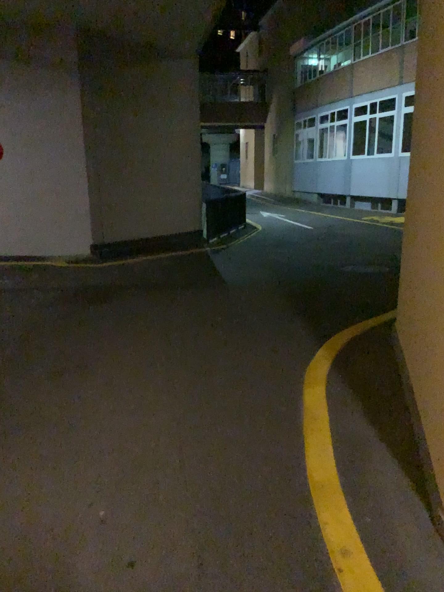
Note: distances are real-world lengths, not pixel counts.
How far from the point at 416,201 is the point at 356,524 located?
7.49 ft

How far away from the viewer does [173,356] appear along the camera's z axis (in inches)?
159

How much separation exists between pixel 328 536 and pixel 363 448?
2.33 feet

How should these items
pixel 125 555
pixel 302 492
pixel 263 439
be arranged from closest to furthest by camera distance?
pixel 125 555 → pixel 302 492 → pixel 263 439

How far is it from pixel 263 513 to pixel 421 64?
285cm

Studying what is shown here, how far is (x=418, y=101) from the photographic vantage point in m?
3.26

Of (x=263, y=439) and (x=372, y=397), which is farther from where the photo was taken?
(x=372, y=397)

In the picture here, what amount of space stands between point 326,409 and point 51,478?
1661 mm

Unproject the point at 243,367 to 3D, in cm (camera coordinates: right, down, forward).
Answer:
(17, 61, 380)

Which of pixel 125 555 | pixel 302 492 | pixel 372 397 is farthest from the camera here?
pixel 372 397

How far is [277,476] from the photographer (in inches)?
96.2

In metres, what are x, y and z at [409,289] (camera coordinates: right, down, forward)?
(1.37, 0.00, 3.57)

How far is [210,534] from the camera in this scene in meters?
2.07

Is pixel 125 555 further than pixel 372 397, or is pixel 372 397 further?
pixel 372 397

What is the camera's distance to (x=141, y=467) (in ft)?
8.28

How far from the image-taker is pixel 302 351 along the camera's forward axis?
13.5ft

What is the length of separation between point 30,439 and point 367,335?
3.00m

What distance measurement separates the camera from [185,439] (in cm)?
279

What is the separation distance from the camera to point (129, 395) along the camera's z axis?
3.33 meters

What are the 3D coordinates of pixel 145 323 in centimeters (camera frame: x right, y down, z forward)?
(-75, 34, 487)

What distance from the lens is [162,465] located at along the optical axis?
2.55 meters

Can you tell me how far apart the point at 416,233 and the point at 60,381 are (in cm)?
276
